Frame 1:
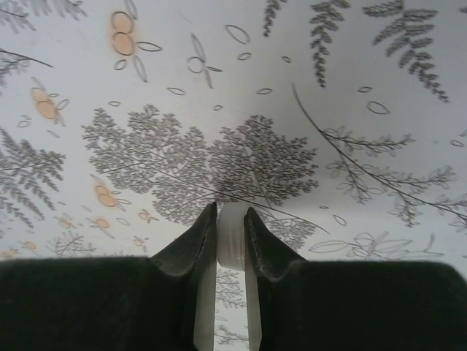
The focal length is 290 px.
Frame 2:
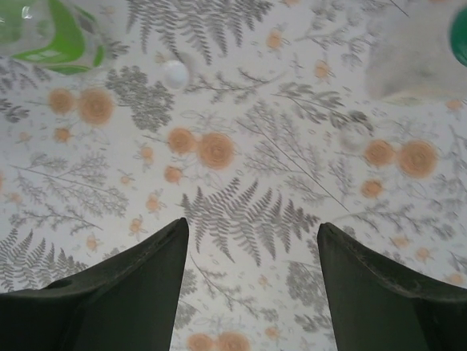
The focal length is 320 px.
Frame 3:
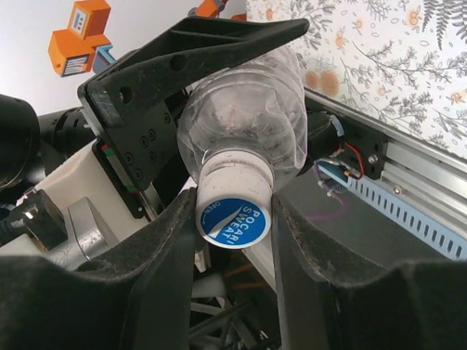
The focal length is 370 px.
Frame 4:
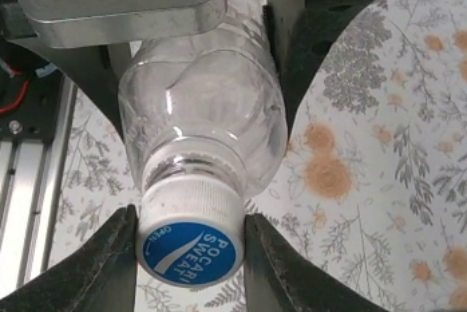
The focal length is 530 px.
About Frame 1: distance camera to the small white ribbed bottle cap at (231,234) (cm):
13
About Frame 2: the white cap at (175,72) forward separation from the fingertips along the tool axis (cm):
23
